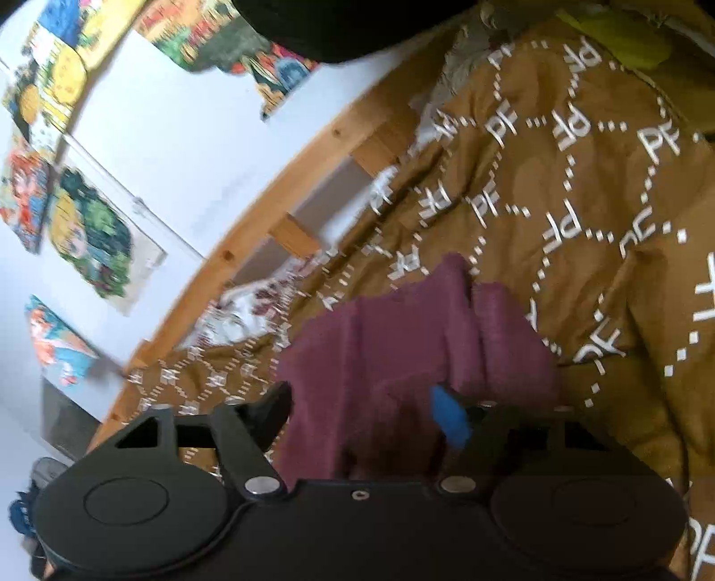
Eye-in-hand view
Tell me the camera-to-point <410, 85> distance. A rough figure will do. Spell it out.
Forty-one centimetres
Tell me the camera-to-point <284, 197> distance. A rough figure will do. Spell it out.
Fifty-one centimetres
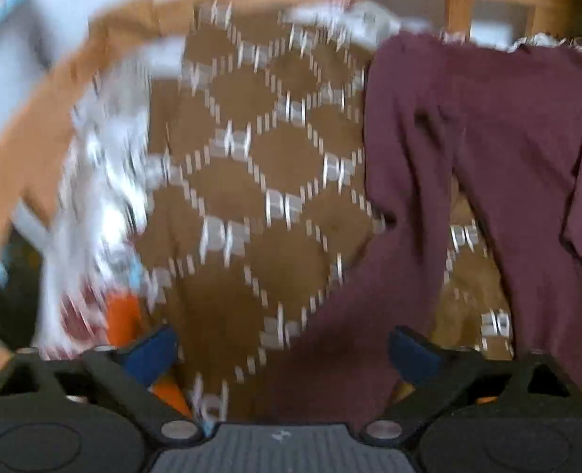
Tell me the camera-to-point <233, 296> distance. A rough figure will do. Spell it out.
Twenty-two centimetres
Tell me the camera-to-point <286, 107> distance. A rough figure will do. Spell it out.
Thirty-three centimetres
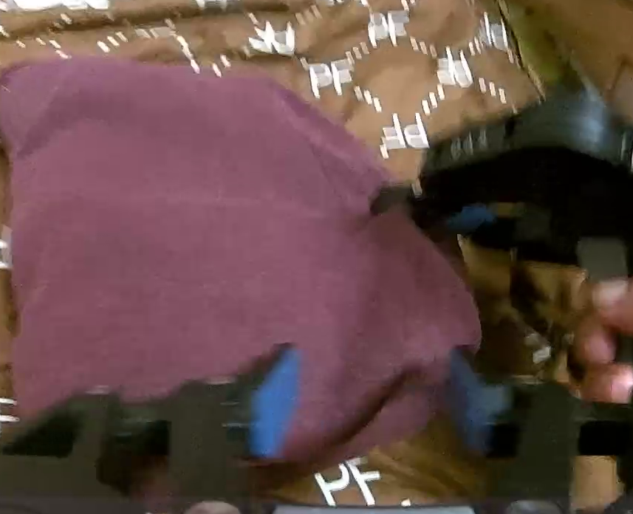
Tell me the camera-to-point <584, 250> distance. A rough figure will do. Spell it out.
Twenty centimetres
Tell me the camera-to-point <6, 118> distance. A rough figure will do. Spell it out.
Twenty-seven centimetres
